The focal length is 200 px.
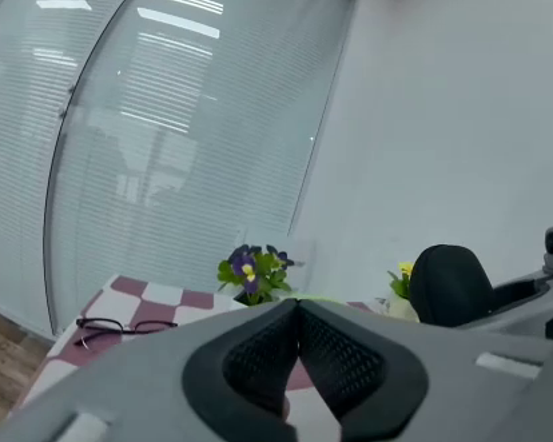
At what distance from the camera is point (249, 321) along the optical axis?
8.7 cm

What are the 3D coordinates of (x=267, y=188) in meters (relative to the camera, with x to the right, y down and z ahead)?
(-0.038, -0.136, 0.849)

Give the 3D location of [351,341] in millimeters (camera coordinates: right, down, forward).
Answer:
(27, 46, 68)

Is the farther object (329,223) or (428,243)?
(329,223)

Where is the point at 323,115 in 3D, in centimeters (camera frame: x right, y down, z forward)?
(21.6, -49.6, 85.1)

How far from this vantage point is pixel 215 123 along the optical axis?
2.415 ft

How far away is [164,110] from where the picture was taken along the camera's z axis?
672 mm

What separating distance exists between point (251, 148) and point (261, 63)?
388 mm

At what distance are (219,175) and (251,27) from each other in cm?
69.3

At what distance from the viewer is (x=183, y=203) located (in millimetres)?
763

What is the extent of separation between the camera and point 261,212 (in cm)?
86.0

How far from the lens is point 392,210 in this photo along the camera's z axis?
700 mm

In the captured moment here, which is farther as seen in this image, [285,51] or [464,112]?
[285,51]

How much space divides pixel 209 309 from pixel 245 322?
320 millimetres

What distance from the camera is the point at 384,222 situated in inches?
28.55

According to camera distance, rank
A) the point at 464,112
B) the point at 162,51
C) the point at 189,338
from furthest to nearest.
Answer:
1. the point at 162,51
2. the point at 464,112
3. the point at 189,338

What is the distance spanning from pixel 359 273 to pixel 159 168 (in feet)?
2.94

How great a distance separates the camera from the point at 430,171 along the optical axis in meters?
0.56

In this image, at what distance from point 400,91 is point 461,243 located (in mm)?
755

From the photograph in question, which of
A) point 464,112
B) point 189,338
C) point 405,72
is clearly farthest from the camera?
point 405,72

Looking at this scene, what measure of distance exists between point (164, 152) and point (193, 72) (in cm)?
34.2

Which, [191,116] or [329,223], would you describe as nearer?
[191,116]

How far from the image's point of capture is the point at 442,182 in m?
0.52
